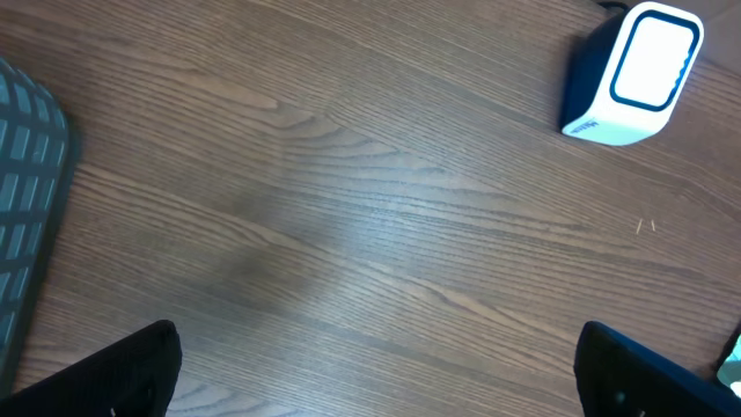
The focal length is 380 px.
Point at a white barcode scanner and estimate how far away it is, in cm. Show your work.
Pixel: (633, 58)
Opposite edges: (576, 51), (678, 95)
Size in pixels = √((678 - 576)² + (95 - 51)²) = 111 px
True size ≈ 10.9 cm
Depth = focal length × true size / size in pixels = 380 × 10.9 / 111 = 37.3 cm
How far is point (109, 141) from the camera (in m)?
0.351
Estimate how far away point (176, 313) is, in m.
0.358
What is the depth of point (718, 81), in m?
0.466
